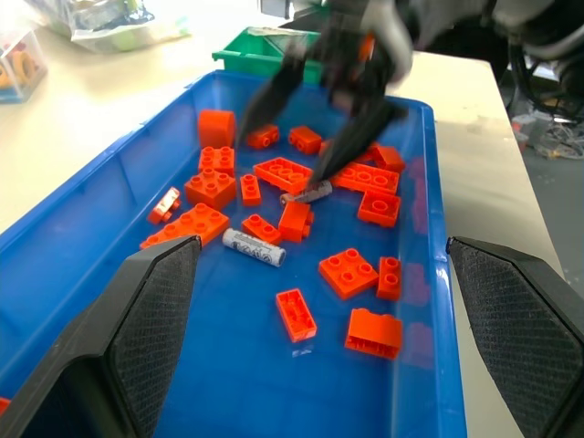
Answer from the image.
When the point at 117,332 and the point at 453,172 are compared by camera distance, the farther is the point at 453,172.
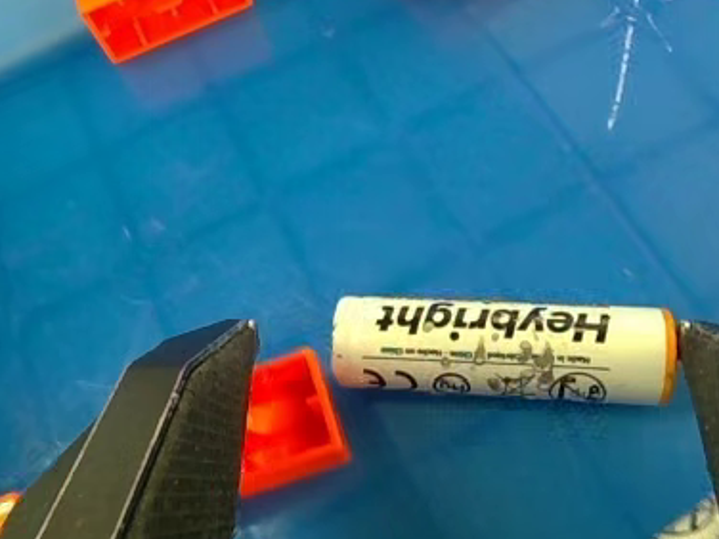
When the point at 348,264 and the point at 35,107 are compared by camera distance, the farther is the point at 35,107.
